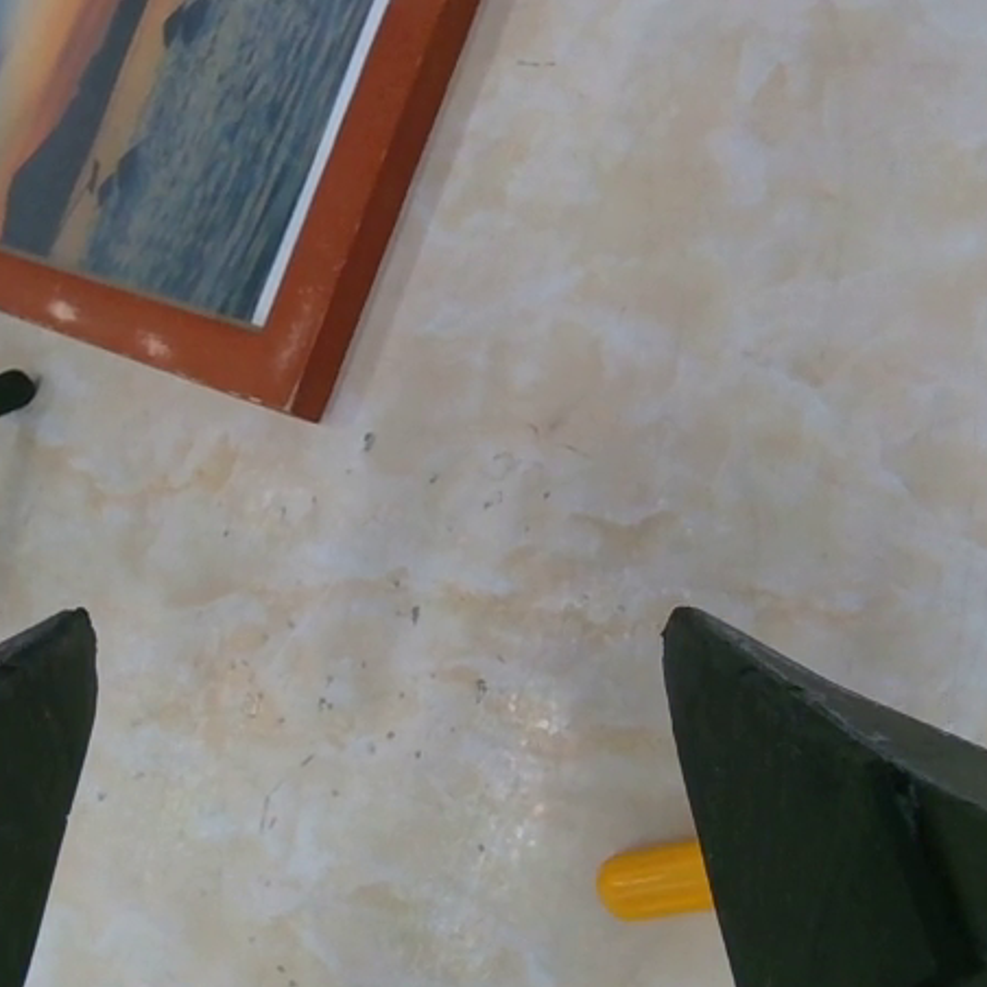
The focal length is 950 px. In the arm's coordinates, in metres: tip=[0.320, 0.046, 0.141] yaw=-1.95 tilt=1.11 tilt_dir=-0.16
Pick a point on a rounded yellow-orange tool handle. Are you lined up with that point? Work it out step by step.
Rounded yellow-orange tool handle: pixel (651, 881)
Going straight down, the gripper lands at: (566, 656)
Gap right in the picture ~ 0.023 m
Gap up in the picture ~ -0.057 m
Picture right, in the arm's axes = (cos(yaw), sin(yaw)) = (cos(-1.95), sin(-1.95)) = (-0.370, -0.929)
Picture up, in the arm's axes = (-sin(yaw), cos(yaw)) = (0.929, -0.370)
Move = gap right * picture right + gap up * picture up = 0.023 * (-0.370, -0.929) + (-0.057) * (0.929, -0.370) = (-0.061, 0.000) m
New position = tip + move = (0.320, 0.046) + (-0.061, 0.000) = (0.259, 0.046) m
Length of the move = sqrt((-0.061)**2 + 0.000**2) = 0.061 m
Lined up (within 0.02 m)? 0.061 >= 0.02, so no
